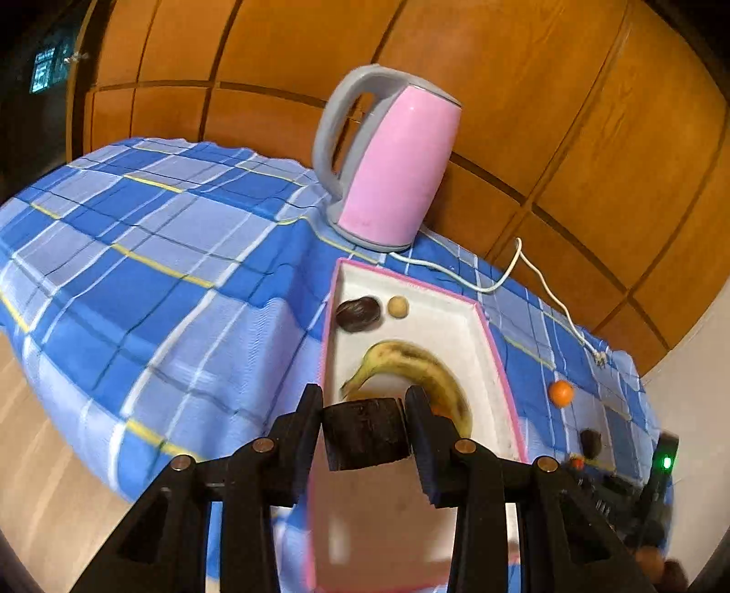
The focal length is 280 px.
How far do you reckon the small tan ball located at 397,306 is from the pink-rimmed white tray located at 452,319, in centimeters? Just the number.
9.1

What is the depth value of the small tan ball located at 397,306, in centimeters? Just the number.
29.6

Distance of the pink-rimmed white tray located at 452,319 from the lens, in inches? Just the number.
13.5

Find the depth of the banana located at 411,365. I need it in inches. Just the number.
9.4

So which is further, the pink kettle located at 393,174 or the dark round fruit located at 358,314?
pink kettle

